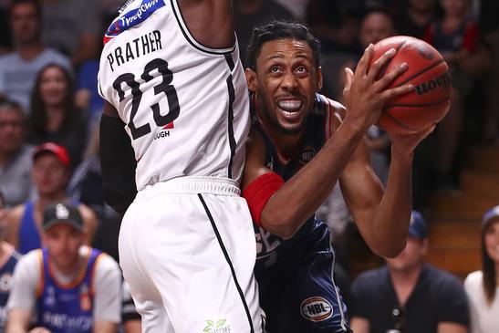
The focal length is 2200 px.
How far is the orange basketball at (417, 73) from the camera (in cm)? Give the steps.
Edges: (409, 36), (409, 134)
Physical size ~ 30.3 cm
Size in the image = 134 - 36 = 98 px
Distance from the camera = focal length * physical size / size in the image = 2200 * 30.3 / 98 = 680.2 cm
